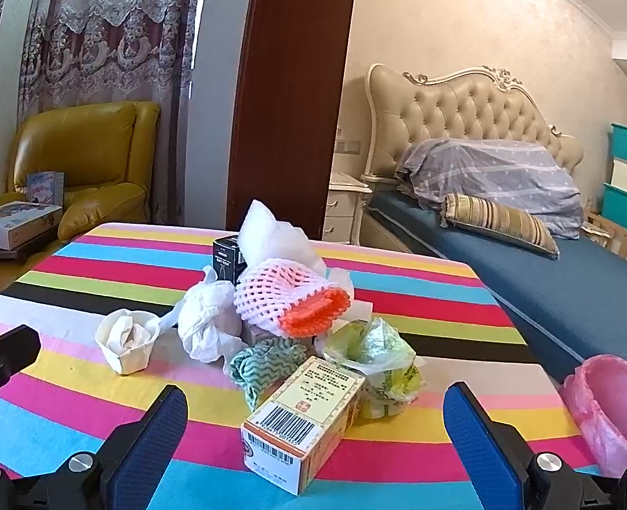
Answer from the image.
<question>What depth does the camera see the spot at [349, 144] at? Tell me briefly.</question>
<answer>212.9 cm or so.</answer>
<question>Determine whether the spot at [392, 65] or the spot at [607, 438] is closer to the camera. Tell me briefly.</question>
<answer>The spot at [607, 438] is closest.</answer>
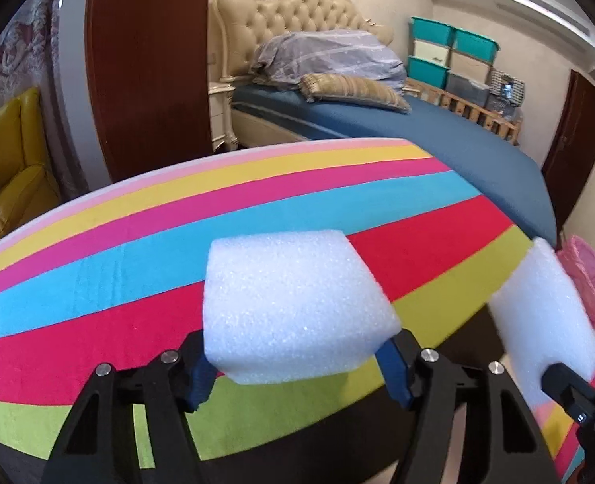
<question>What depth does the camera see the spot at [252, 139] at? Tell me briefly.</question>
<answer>144.7 cm or so.</answer>
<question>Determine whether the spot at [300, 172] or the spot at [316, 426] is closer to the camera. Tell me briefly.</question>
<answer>The spot at [316, 426] is closest.</answer>
